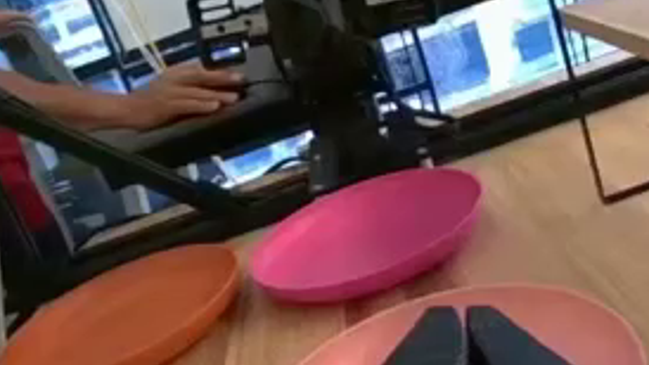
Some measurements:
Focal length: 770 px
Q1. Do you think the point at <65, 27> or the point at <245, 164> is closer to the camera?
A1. The point at <245, 164>

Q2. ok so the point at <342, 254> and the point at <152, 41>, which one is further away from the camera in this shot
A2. The point at <152, 41>

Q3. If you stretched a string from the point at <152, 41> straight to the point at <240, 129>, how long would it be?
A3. Approx. 98.6 inches

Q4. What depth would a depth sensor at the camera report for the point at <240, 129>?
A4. Approx. 42.3 inches

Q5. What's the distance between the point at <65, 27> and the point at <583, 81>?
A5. Approx. 128.1 inches

